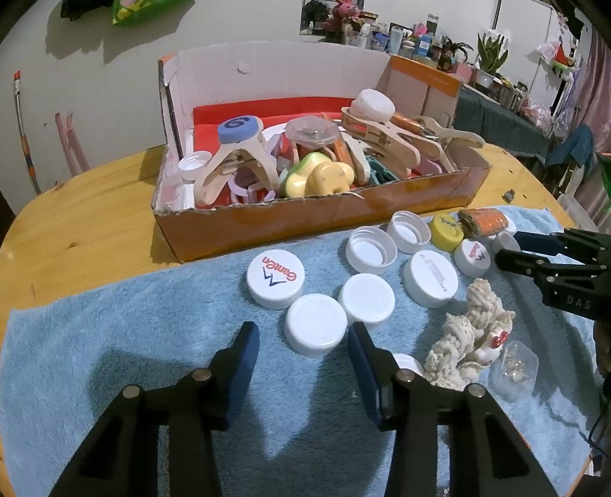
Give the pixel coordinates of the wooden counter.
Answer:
(79, 226)

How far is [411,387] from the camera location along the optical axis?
2.61 inches

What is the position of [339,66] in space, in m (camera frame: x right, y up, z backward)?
(0.044, 0.234, -0.256)

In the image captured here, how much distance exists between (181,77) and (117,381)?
0.933 ft

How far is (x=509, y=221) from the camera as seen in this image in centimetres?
19.2

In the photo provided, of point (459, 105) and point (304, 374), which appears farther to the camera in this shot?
point (459, 105)

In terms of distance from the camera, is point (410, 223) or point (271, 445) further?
point (410, 223)

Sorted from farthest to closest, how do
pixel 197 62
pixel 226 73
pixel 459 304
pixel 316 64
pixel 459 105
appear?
pixel 459 105
pixel 316 64
pixel 226 73
pixel 197 62
pixel 459 304

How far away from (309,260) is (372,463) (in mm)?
120

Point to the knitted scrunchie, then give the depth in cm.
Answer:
(470,334), 10.4 cm

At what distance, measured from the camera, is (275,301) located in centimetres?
12.1

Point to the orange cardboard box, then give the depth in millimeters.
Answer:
(303, 222), 148 millimeters

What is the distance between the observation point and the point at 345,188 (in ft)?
0.468

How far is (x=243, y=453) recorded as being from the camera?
0.082 metres

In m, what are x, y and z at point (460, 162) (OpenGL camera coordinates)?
(0.164, 0.094, -0.217)

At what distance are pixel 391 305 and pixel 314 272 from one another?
4.8cm

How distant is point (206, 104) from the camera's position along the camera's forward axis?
0.790 ft

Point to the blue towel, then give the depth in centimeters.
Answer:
[99,349], 10.0 centimeters

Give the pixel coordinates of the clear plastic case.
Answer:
[516, 366]

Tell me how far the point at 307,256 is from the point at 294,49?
0.251 metres

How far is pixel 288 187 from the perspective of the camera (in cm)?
14.3

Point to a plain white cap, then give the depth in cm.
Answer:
(314, 330), 11.4 cm

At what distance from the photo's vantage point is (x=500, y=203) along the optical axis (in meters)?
0.244
